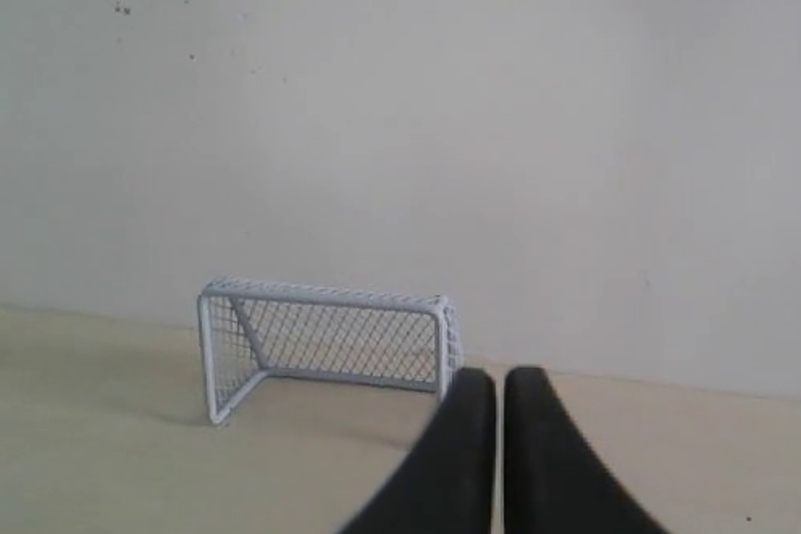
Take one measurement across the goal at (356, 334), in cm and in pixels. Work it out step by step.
Physical span ≈ 21.6 cm
Opposite edges: (203, 353), (456, 323)
Apparent span = sqrt((456 - 203)^2 + (353 - 323)^2) = 255 px
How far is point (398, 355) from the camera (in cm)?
77.1
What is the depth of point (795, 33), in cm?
63.2
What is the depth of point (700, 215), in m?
0.69
